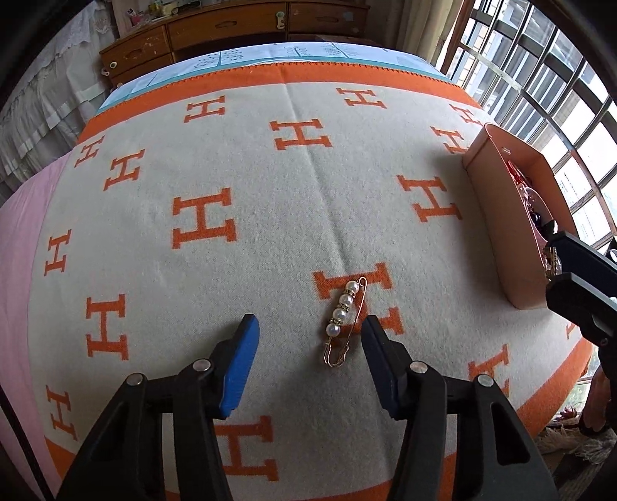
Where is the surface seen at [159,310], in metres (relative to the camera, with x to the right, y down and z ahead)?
(-0.092, 0.030, 0.124)

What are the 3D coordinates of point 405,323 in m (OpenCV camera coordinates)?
(0.059, 0.037, 0.130)

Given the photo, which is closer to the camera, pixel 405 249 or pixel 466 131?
pixel 405 249

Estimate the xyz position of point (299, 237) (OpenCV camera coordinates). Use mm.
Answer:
(-5, -15, 147)

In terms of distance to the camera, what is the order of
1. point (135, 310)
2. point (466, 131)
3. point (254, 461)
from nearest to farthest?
1. point (254, 461)
2. point (135, 310)
3. point (466, 131)

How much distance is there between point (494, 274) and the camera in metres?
0.146

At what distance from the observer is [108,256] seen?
134 millimetres

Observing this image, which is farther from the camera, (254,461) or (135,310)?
(135,310)

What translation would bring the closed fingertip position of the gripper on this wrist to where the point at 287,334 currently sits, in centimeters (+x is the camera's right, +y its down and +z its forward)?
(-1.1, 0.5, -0.5)

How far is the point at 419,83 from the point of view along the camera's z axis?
25.8 cm

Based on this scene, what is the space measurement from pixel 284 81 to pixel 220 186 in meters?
0.180

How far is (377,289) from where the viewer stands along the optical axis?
13.7 cm

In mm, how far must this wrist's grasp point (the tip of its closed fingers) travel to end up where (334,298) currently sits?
21

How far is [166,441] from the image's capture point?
0.094 m

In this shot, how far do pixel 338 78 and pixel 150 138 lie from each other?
236mm

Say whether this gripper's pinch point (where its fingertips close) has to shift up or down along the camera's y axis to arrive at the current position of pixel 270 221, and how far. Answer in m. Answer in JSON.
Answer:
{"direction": "up", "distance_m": 0.060}

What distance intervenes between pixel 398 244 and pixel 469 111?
30.4 cm

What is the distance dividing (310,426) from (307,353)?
0.043 m

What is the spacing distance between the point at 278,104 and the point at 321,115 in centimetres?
4.7

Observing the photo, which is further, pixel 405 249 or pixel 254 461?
pixel 405 249

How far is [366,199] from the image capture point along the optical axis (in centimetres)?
16.1

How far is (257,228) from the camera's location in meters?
0.148

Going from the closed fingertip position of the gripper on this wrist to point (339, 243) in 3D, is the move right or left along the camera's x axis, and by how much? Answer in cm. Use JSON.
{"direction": "right", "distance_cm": 2.1}

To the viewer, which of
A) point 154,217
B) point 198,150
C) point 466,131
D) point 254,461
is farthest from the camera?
point 466,131

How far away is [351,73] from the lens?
247mm

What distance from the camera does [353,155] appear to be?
7.00 inches

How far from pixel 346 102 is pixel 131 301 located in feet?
0.874
